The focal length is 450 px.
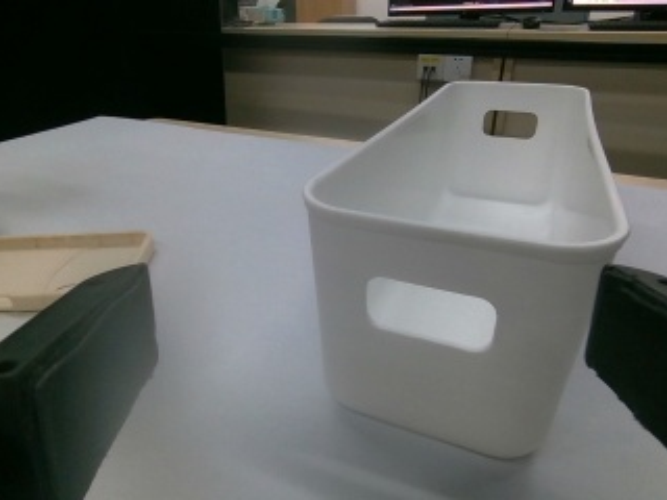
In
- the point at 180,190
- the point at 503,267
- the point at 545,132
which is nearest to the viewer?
the point at 503,267

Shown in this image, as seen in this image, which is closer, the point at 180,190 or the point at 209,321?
the point at 209,321

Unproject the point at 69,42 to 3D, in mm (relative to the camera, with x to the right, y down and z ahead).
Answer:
(-665, -523, 1126)

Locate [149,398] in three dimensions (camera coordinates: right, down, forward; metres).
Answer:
(-0.081, 0.066, 0.198)

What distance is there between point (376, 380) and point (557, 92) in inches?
10.73

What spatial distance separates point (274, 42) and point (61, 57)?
0.559 metres

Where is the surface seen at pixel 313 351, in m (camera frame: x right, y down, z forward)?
(-0.010, 0.050, 0.224)

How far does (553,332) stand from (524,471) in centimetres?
6.9

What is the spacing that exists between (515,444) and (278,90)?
69.54 inches

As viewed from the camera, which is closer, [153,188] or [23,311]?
[23,311]

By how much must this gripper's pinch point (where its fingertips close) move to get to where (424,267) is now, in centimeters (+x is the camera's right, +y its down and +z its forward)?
(1.9, -0.1, 2.2)

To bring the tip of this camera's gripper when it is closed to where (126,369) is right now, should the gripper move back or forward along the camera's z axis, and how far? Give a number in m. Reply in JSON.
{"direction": "back", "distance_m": 0.034}

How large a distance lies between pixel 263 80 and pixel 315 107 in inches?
9.57

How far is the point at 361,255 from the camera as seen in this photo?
0.465 feet

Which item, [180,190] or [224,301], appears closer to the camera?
[224,301]

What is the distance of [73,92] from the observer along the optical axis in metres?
1.161

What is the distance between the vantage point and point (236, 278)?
0.933 feet

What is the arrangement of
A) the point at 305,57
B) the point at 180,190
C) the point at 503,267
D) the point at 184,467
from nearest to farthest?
the point at 503,267, the point at 184,467, the point at 180,190, the point at 305,57

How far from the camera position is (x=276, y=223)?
35.2cm

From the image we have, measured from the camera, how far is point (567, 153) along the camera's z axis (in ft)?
1.001

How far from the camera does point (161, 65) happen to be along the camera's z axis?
146.1 centimetres

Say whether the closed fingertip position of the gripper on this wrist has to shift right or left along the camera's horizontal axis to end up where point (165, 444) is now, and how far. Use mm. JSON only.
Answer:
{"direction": "left", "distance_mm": 74}

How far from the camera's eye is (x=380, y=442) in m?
0.177

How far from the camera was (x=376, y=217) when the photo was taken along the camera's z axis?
0.133m

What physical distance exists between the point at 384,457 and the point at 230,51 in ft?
6.129

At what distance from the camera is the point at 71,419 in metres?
0.062

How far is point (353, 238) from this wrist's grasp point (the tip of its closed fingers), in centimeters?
2.9
